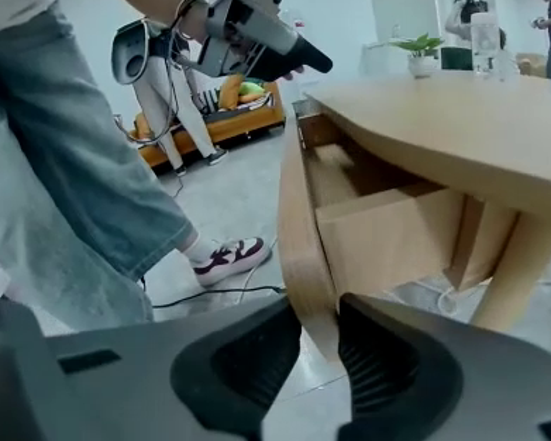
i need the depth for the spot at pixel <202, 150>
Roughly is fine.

In this image, the depth of the spot at pixel <202, 150> is roughly 182 cm.

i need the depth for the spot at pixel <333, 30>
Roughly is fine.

In this image, the depth of the spot at pixel <333, 30> is roughly 191 cm.

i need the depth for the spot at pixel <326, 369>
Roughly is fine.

In this image, the depth of the spot at pixel <326, 369> is roughly 41 cm.

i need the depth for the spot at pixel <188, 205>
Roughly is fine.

In this image, the depth of the spot at pixel <188, 205> is roughly 136 cm.

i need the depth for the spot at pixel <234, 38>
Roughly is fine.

In this image, the depth of the spot at pixel <234, 38> is roughly 21 cm.

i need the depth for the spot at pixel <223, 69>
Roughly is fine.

In this image, the depth of the spot at pixel <223, 69> is roughly 24 cm.

